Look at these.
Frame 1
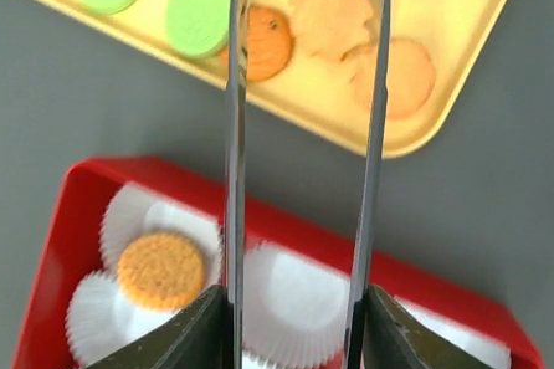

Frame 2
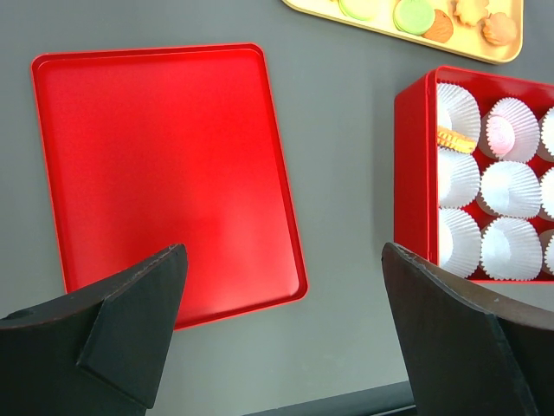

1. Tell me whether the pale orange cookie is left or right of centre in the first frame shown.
Left
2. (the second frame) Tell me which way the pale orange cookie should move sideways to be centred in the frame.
Left
